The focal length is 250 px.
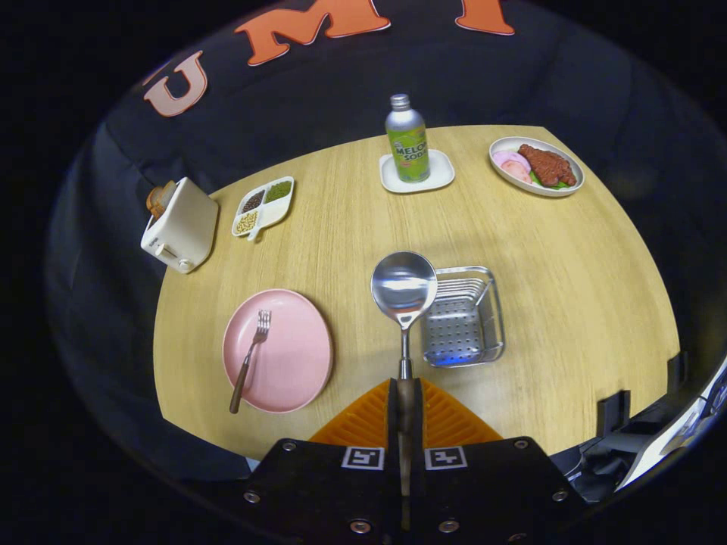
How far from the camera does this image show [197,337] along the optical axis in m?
0.427

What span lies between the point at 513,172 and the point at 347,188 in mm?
331

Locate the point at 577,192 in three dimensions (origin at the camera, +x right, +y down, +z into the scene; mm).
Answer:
(392, -185, 315)

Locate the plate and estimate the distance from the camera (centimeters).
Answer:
(293, 363), 33.4 centimeters

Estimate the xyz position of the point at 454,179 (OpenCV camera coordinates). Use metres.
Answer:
(0.164, -0.204, 0.415)

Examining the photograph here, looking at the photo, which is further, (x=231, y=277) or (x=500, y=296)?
(x=231, y=277)

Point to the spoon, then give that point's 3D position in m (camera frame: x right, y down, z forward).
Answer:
(404, 292), at (0.026, 0.015, 0.158)

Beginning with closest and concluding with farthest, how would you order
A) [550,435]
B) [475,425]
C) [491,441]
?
[491,441] → [475,425] → [550,435]

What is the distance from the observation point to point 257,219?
1.656 feet

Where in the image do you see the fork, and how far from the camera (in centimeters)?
(250,359), 35.7 centimeters

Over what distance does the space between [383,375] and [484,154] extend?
1.705 ft

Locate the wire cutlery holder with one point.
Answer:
(463,318)

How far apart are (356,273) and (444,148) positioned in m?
0.386

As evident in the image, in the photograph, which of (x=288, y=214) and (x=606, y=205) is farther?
(x=288, y=214)

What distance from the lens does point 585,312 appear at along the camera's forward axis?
0.757 feet

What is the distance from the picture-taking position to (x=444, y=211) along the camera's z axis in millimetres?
385

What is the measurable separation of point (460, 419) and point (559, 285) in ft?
0.969

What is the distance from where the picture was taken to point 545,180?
0.328 metres

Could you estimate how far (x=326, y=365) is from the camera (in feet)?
1.023

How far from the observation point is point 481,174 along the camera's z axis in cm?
40.3

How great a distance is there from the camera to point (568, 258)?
0.902 feet
